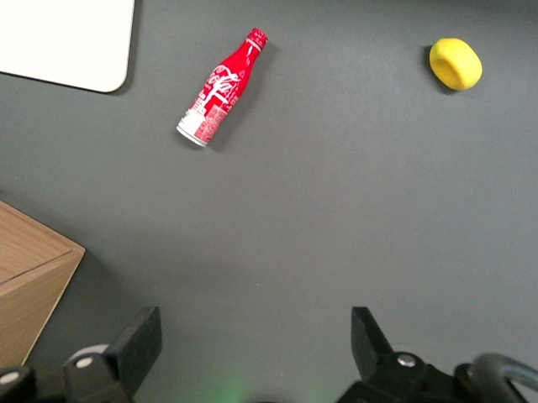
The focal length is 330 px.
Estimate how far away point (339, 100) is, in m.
0.510
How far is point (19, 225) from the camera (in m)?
0.488
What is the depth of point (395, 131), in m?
0.519
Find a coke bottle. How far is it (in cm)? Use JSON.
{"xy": [227, 83], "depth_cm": 46.0}
